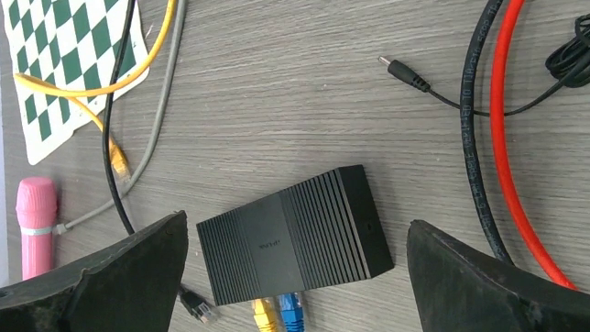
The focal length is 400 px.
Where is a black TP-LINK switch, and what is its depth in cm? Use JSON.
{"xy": [297, 241], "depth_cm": 24.9}
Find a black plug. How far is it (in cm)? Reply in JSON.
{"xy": [399, 70], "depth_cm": 22.2}
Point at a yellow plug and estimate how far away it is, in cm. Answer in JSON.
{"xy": [265, 315], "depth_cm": 28.3}
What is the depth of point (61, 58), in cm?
49.1
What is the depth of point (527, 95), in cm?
19.1
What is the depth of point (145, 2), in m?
0.38
